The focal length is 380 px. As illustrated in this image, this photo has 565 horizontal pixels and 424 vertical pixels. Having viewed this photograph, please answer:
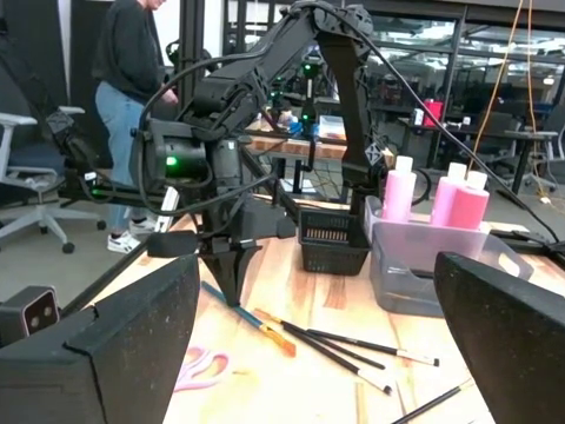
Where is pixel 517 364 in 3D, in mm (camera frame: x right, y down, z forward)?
(50, 32, 79)

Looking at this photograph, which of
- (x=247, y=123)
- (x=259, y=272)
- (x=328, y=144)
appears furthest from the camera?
(x=328, y=144)

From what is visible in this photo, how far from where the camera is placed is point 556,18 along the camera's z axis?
3580 millimetres

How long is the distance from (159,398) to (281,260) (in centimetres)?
54.9

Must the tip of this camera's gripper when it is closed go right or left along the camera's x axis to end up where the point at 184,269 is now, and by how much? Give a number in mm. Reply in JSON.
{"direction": "left", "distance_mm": 38}

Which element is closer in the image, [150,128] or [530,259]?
[150,128]

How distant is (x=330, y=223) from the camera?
71.6 cm

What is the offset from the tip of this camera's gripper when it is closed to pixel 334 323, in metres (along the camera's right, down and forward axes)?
(0.052, 0.120, 0.366)

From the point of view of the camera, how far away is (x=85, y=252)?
8.023 ft

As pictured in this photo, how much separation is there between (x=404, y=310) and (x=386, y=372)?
4.88 inches

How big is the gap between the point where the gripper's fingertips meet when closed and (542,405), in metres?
0.056

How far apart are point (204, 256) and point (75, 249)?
2.389 meters

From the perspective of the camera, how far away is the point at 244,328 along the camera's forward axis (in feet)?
1.488

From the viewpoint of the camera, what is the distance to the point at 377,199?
729 millimetres

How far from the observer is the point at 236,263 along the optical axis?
1.533 feet

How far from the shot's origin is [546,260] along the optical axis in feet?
2.308

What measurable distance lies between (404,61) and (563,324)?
4441 mm

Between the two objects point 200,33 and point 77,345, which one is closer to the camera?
point 77,345

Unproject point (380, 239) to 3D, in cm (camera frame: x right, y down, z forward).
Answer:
(14.9, 4.2, 57.6)

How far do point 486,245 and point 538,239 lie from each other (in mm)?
245

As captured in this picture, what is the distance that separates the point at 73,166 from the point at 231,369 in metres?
0.629

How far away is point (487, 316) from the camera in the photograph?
8.8cm

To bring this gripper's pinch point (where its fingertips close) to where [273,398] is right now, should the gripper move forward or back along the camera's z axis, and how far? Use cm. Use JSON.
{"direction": "forward", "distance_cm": 24.6}

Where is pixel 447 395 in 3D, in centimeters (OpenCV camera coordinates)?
(16.6, 18.3, 37.6)

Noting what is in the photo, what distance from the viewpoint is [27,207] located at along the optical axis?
114.27 inches

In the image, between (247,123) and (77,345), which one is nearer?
(77,345)

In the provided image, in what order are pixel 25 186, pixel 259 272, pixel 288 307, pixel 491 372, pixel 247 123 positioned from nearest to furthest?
pixel 491 372, pixel 247 123, pixel 288 307, pixel 259 272, pixel 25 186
